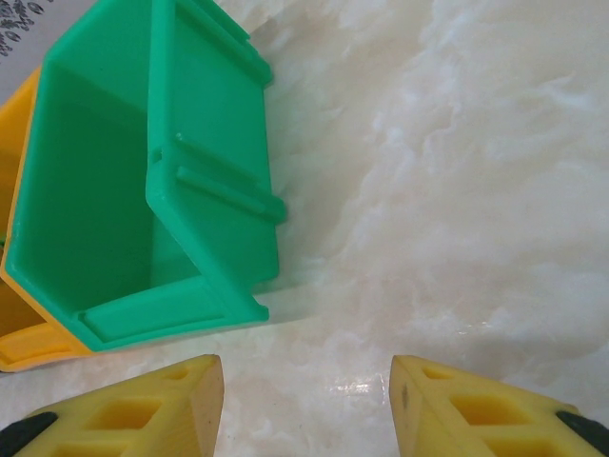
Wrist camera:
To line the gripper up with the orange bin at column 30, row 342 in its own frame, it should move 18 cm to the left and 9 cm down.
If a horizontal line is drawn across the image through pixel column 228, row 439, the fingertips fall above it.
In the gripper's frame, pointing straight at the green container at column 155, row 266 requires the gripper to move down.
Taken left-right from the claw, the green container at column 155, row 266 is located 10 cm to the left.
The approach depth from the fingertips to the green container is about 14 cm.
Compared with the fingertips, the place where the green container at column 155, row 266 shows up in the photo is higher.
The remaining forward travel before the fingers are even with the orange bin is 12 cm.
